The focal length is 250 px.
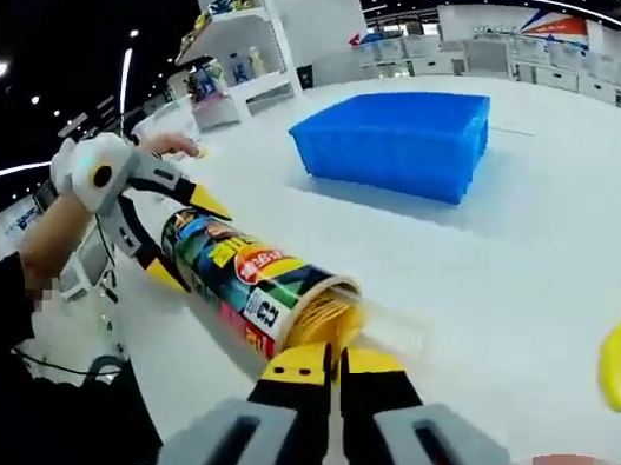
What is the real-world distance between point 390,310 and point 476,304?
61 millimetres

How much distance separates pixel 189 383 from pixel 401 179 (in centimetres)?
27.5

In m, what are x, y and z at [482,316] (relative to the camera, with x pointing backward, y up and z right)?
(-0.126, -0.056, 0.110)

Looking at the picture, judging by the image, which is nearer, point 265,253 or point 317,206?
point 265,253

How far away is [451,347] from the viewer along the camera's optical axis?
0.12m

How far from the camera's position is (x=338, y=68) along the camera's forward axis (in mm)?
2370

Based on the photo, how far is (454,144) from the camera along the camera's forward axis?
0.17 metres

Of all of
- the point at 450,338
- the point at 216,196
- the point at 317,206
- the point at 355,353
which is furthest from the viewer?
the point at 216,196

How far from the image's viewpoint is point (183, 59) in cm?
110.7

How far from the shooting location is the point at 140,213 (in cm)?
53.4

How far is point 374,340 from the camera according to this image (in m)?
0.15

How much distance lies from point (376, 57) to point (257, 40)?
1697mm

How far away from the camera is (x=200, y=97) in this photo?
1.17m

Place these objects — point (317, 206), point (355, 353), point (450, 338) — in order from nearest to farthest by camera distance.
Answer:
point (355, 353), point (450, 338), point (317, 206)

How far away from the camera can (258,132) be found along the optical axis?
2.286ft

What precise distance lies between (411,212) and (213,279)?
0.18 m

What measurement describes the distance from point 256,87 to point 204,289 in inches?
43.41

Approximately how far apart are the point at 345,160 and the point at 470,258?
0.580 feet

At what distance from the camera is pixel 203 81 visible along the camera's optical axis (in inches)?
42.08

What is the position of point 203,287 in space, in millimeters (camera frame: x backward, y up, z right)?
(-155, -38, -73)

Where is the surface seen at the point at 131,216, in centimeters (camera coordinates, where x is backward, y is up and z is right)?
(-21.2, 1.5, -19.0)

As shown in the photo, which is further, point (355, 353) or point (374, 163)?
point (374, 163)

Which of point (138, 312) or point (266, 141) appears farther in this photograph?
point (266, 141)
